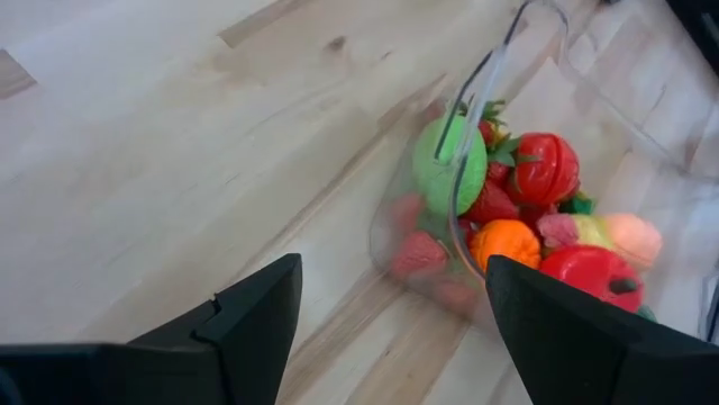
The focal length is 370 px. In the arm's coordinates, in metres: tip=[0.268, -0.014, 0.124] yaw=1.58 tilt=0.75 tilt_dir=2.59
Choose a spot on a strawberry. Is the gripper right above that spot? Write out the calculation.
Strawberry: at (420, 257)
Spot straight below the gripper: (286, 288)
Error right in the image: about 0.074 m
Error up in the image: about 0.018 m
Image right, in the arm's axes = (cos(yaw), sin(yaw)) = (cos(1.58), sin(1.58)) = (-0.009, 1.000)
Image up, in the arm's axes = (-sin(yaw), cos(yaw)) = (-1.000, -0.009)
Move = error right * image right + error up * image up = 0.074 * (-0.009, 1.000) + 0.018 * (-1.000, -0.009) = (-0.019, 0.074) m
Target = tip + move = (0.268, -0.014) + (-0.019, 0.074) = (0.249, 0.060) m
Length of the move = sqrt((-0.019)^2 + 0.074^2) = 0.076 m
Lined up (within 0.02 m)? 0.076 >= 0.02, so no
